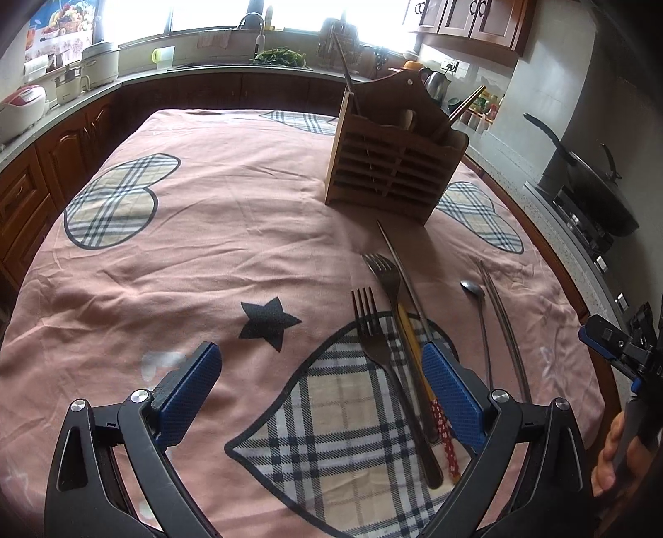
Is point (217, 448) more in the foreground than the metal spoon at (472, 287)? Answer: yes
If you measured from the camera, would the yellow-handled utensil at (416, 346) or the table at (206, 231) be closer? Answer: yellow-handled utensil
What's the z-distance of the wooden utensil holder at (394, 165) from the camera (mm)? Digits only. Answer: 268
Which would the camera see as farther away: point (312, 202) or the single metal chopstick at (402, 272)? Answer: point (312, 202)
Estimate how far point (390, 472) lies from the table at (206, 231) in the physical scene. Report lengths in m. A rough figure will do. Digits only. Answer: 0.27
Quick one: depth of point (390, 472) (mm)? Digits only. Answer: 133
